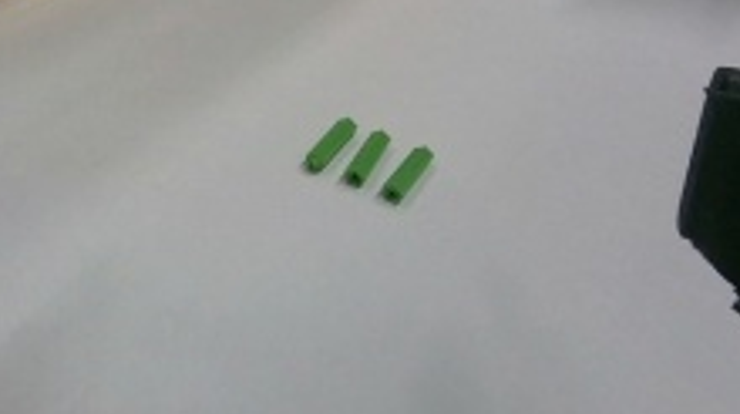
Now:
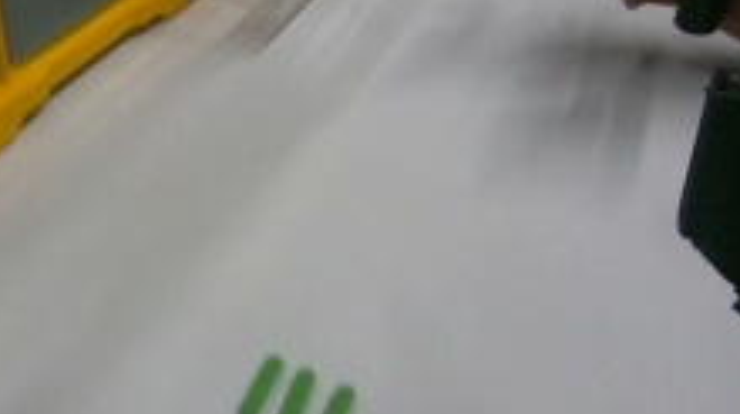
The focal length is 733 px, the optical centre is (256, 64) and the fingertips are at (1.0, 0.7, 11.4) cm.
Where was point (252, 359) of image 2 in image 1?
[318, 126]
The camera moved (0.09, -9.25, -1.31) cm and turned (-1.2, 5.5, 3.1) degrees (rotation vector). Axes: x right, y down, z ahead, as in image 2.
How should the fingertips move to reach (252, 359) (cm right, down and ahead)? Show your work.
Same point in image 1: (318, 126)
Lens distortion: small
With the camera's turn undone = (318, 126) rotated by (1.2, -5.5, -3.1) degrees = (250, 109)
Shift in y = 109 - 359 = -250 px
Pixels from centre = 109 - 64 = 45 px
Depth = (focal length * move down - pixels from centre * move ahead) / shift = (733 * (-9.25) - 45 * (-1.31)) / (-250) = (-6780.25 - (-58.95)) / (-250) = -6721.3 / (-250) = 26.9 cm
Right of the camera = (x - centre x) * depth / focal length = (252 - 256) * 26.9 / 733 = -0.1 cm
Down from the camera = (y - centre y) * depth / focal length = (359 - 64) * 26.9 / 733 = 10.8 cm
From the fingertips = (right, down, depth) - fingertips = (-0.1, 10.8, 26.9) - (1.0, 0.7, 11.4) = (-1.1, 10.1, 15.5) cm
Between the fingers? no
